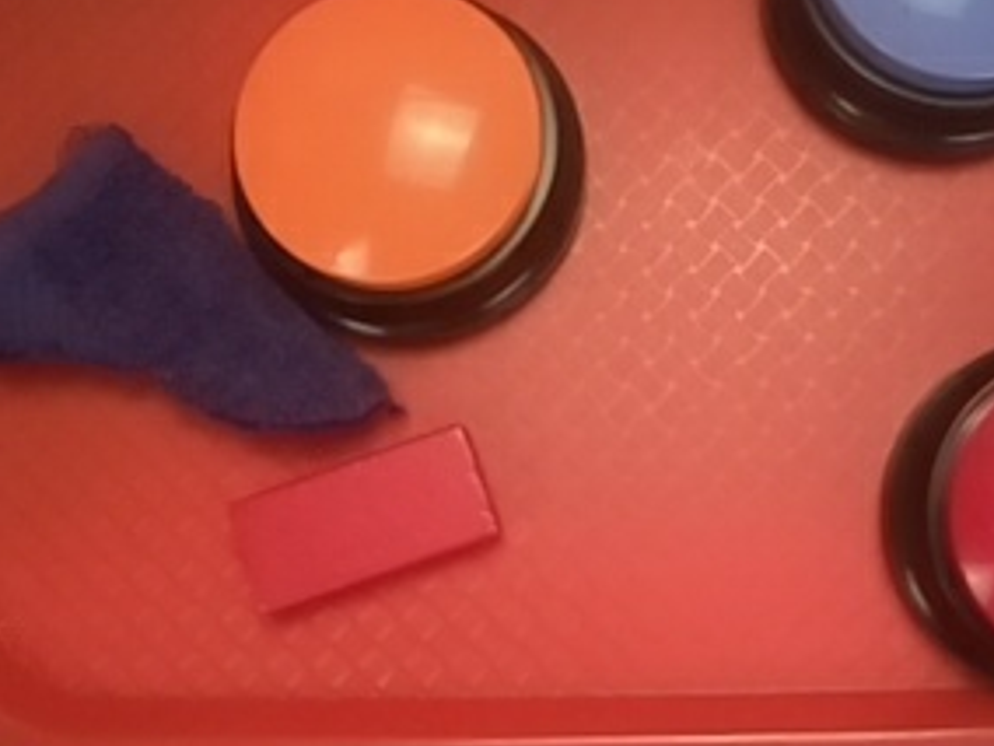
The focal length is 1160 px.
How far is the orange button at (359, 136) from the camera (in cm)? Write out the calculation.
True size ≈ 7.2 cm
Edge pixels: (236, 136), (544, 136)
Size in the image = 544 − 236 = 308 px
Distance = focal length × true size ÷ size in the image = 1160 × 7.2 ÷ 308 = 27.1 cm
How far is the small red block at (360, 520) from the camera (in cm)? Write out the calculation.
True size ≈ 6.4 cm
Edge pixels: (241, 560), (480, 481)
Size in the image = √((480 − 241)² + (560 − 481)²) = 252 px
Distance = focal length × true size ÷ size in the image = 1160 × 6.4 ÷ 252 = 29.5 cm
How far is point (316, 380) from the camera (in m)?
0.29
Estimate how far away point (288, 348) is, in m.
0.29
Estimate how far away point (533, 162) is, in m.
0.27
